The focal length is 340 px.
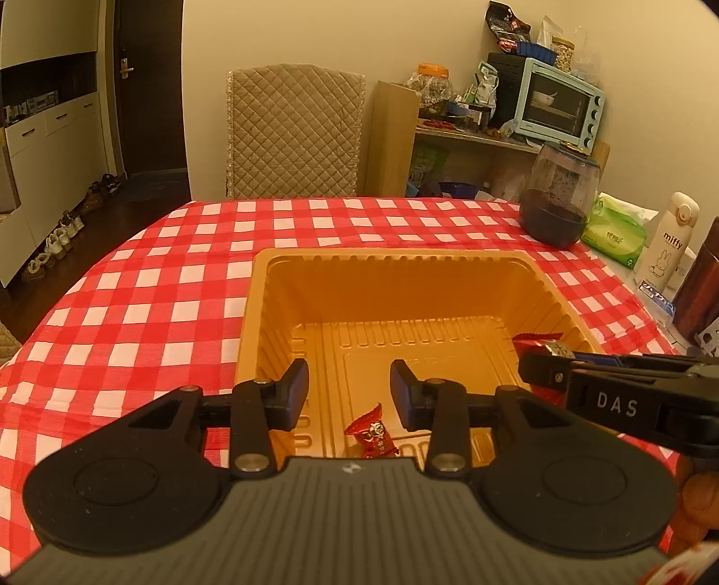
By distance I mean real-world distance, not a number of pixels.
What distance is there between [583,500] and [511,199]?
1384mm

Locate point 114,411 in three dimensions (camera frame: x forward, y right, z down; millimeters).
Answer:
(202, -186, 101)

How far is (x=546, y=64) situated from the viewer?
838 mm

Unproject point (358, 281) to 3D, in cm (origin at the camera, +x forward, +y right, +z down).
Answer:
(30.1, 0.7, -0.2)

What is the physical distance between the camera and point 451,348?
299mm

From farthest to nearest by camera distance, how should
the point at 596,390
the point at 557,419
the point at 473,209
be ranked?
the point at 473,209 → the point at 596,390 → the point at 557,419

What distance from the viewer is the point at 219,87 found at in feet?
3.31

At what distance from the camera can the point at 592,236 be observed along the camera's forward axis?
511mm

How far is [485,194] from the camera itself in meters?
1.21

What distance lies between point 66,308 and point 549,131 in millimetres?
1439

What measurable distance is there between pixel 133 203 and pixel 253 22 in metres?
1.83

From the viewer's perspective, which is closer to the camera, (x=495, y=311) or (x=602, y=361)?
(x=602, y=361)

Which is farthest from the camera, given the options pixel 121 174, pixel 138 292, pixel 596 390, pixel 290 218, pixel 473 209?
pixel 121 174

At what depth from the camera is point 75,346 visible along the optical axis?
242 mm

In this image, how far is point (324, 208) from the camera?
50.1 centimetres

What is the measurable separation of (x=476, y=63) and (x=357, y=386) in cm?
138.7

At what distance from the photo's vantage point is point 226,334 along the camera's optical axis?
0.29 meters

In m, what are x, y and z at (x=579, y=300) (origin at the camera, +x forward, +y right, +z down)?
(0.379, 0.311, 0.022)

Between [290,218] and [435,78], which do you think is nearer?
[290,218]

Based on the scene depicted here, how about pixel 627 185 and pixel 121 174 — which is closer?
pixel 627 185

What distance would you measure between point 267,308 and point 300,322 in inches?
2.69

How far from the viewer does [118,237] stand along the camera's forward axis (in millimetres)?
1762

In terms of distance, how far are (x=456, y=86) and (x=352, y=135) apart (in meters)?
0.55
